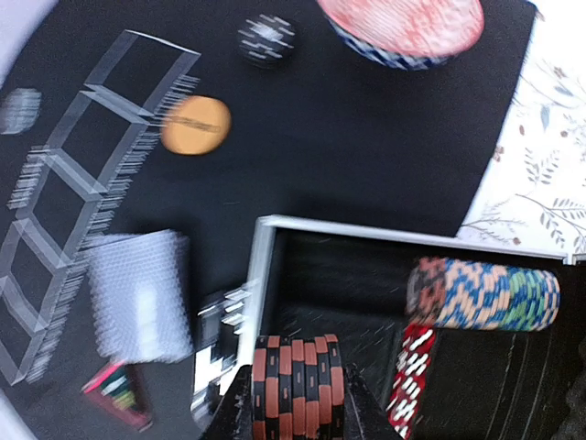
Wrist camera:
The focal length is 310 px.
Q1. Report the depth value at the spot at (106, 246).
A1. Looks like 0.190 meters.

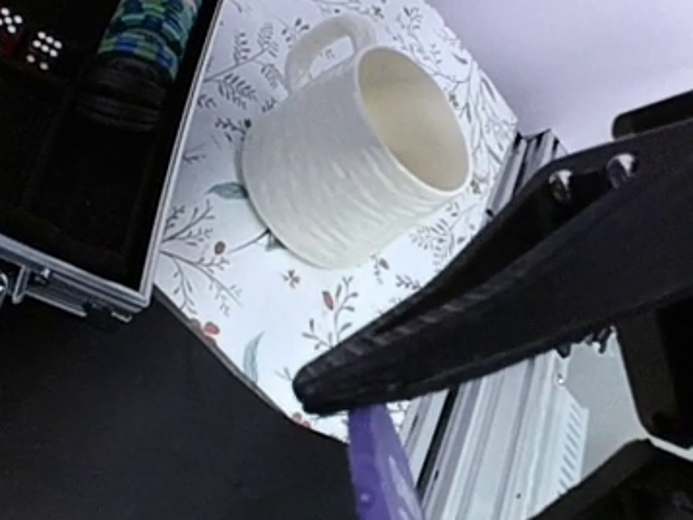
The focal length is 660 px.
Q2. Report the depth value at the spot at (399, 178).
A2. Looks like 0.300 meters.

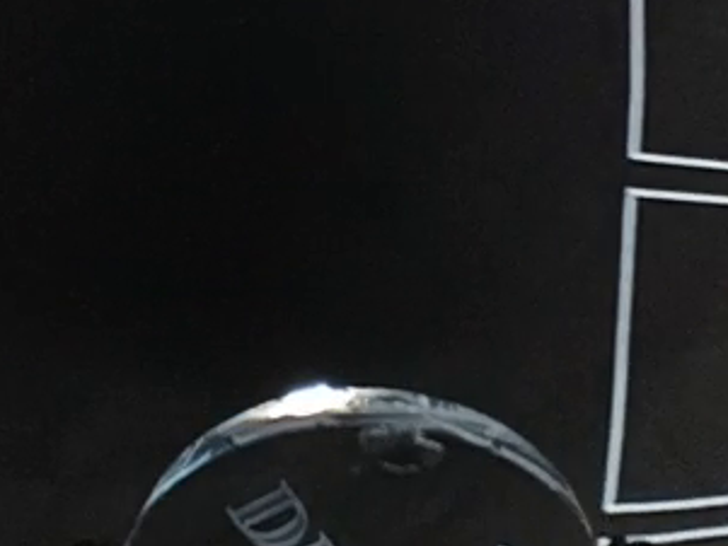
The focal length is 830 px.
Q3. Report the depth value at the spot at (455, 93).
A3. Looks like 0.166 meters.

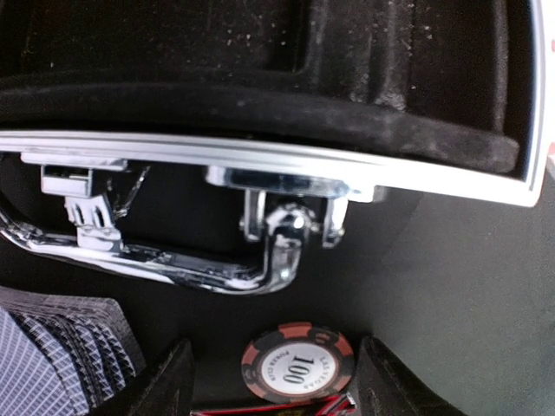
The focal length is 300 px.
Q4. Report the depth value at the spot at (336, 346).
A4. Looks like 0.090 meters.

